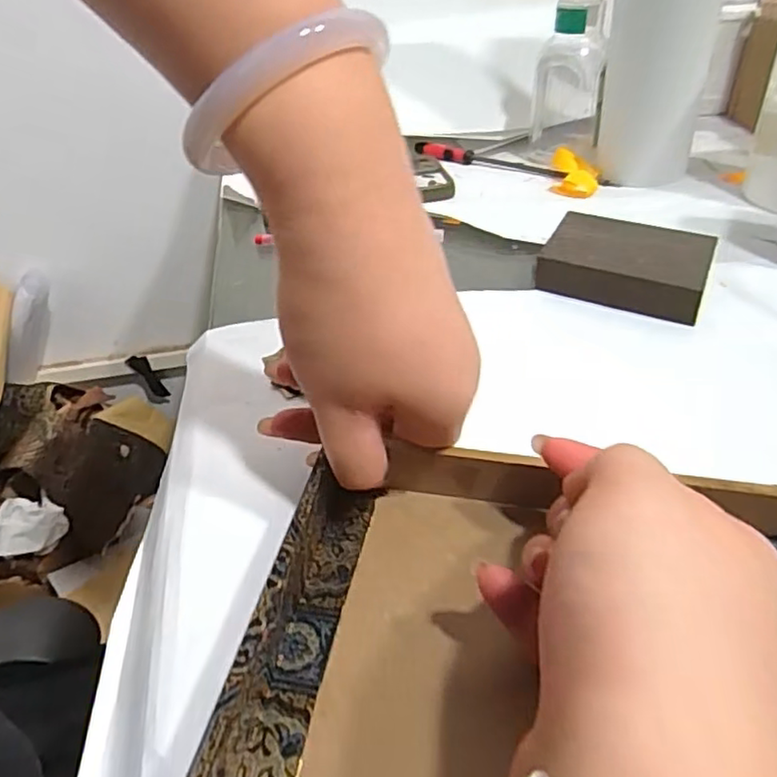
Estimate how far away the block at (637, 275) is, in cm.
41.4
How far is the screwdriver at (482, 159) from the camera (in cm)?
59.9
